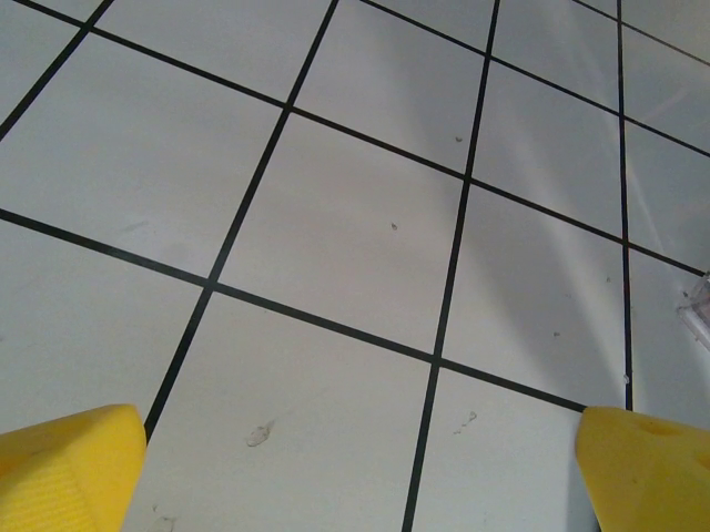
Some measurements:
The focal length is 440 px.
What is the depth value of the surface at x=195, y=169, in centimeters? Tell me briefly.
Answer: The surface at x=195, y=169 is at a depth of 19.2 cm.
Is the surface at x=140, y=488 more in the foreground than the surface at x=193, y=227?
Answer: Yes.
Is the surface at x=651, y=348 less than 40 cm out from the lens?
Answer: Yes.
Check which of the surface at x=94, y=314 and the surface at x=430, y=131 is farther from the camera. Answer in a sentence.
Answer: Depth comparison of the surface at x=94, y=314 and the surface at x=430, y=131: the farther is the surface at x=430, y=131.
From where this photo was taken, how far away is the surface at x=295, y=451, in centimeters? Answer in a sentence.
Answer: The z-distance from the camera to the surface at x=295, y=451 is 16.1 cm.
